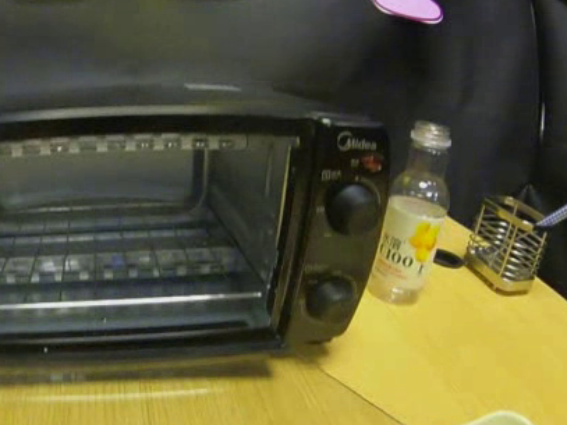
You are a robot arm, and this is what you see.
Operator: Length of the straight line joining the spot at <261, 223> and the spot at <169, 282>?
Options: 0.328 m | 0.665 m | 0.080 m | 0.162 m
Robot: 0.080 m
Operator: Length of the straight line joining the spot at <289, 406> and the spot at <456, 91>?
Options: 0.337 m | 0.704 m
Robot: 0.704 m
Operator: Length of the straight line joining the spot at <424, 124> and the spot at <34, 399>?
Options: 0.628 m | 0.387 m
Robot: 0.387 m
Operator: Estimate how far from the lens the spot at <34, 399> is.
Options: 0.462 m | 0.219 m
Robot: 0.219 m
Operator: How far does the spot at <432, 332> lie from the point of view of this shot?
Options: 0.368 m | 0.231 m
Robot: 0.368 m
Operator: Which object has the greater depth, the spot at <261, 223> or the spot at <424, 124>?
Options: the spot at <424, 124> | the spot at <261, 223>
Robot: the spot at <424, 124>
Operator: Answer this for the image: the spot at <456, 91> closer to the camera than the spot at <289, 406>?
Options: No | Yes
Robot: No
